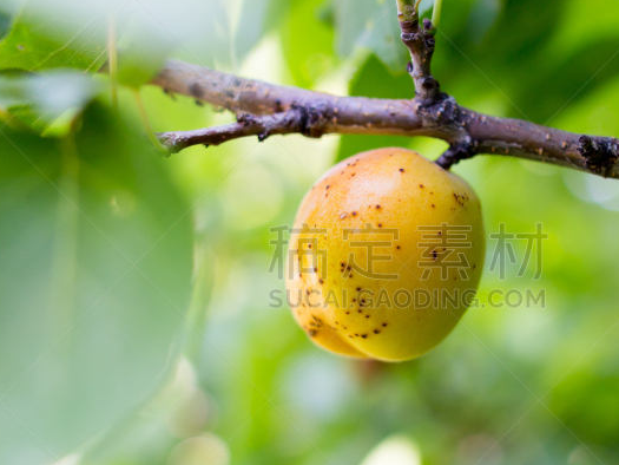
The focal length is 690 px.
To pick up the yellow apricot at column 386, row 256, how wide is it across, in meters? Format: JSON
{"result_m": 0.044}
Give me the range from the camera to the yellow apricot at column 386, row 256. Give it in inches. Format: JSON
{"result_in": 5.5}
